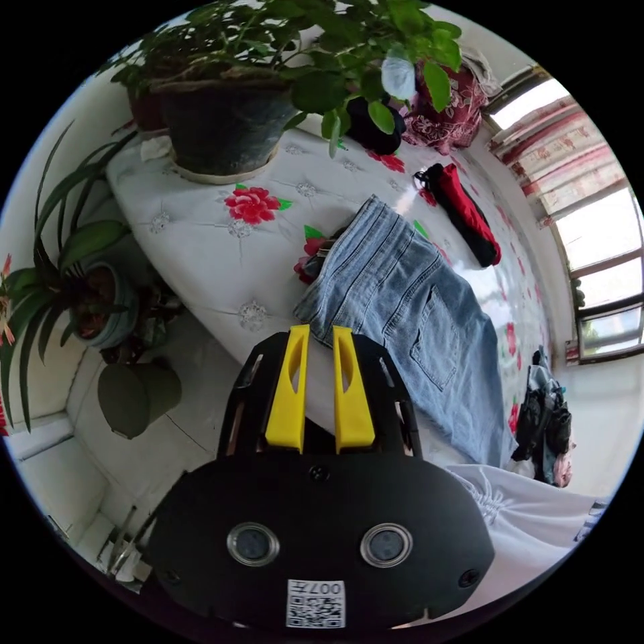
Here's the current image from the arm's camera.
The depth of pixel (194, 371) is 0.768 metres.
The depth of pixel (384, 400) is 0.074 metres.
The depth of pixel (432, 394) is 0.233 metres.
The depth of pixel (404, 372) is 0.213 metres.
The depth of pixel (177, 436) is 0.672 metres.
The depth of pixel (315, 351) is 0.206 metres.
